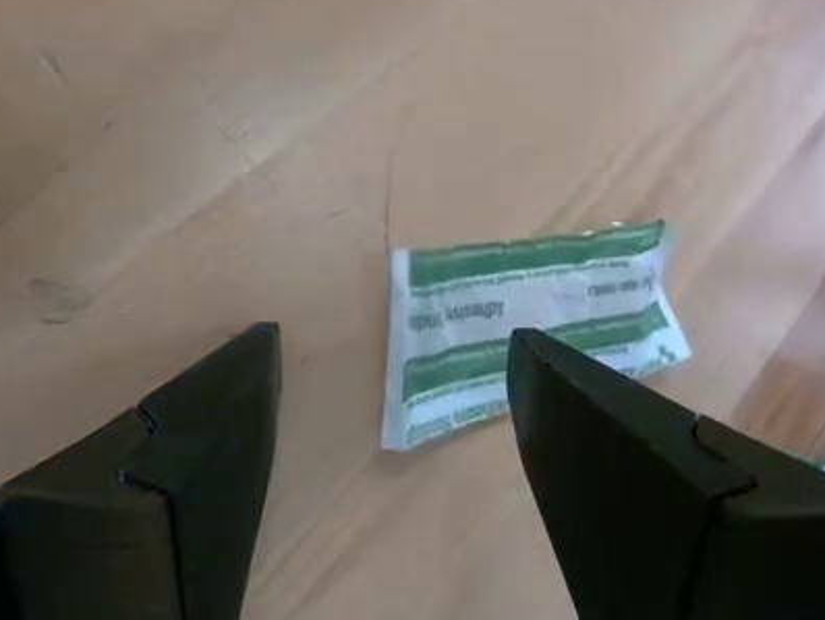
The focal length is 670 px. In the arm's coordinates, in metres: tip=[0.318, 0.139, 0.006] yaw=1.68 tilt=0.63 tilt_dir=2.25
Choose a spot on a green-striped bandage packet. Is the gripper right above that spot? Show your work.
Green-striped bandage packet: pixel (571, 287)
Going straight down, the gripper lands at: (380, 363)
Gap right in the image: about 0.046 m
Gap up in the image: about 0.011 m
Image right, in the arm's axes = (cos(yaw), sin(yaw)) = (cos(1.68), sin(1.68)) = (-0.109, 0.994)
Image up, in the arm's axes = (-sin(yaw), cos(yaw)) = (-0.994, -0.109)
Move = gap right * image right + gap up * image up = 0.046 * (-0.109, 0.994) + 0.011 * (-0.994, -0.109) = (-0.016, 0.045) m
Target = tip + move = (0.318, 0.139) + (-0.016, 0.045) = (0.302, 0.184) m
Distance to move = sqrt((-0.016)^2 + 0.045^2) = 0.048 m
Lined up (within 0.02 m)? 0.048 >= 0.02, so no
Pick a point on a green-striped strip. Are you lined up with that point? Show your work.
Green-striped strip: pixel (438, 266)
Going straight down, the gripper lands at: (380, 363)
Gap right in the image: about 0.011 m
Gap up in the image: about 0.017 m
Image right, in the arm's axes = (cos(yaw), sin(yaw)) = (cos(1.68), sin(1.68)) = (-0.109, 0.994)
Image up, in the arm's axes = (-sin(yaw), cos(yaw)) = (-0.994, -0.109)
Move = gap right * image right + gap up * image up = 0.011 * (-0.109, 0.994) + 0.017 * (-0.994, -0.109) = (-0.018, 0.009) m
Target = tip + move = (0.318, 0.139) + (-0.018, 0.009) = (0.300, 0.148) m
Distance to move = sqrt((-0.018)^2 + 0.009^2) = 0.02012 m
Lined up (within 0.02 m)? 0.02012 >= 0.02, so no
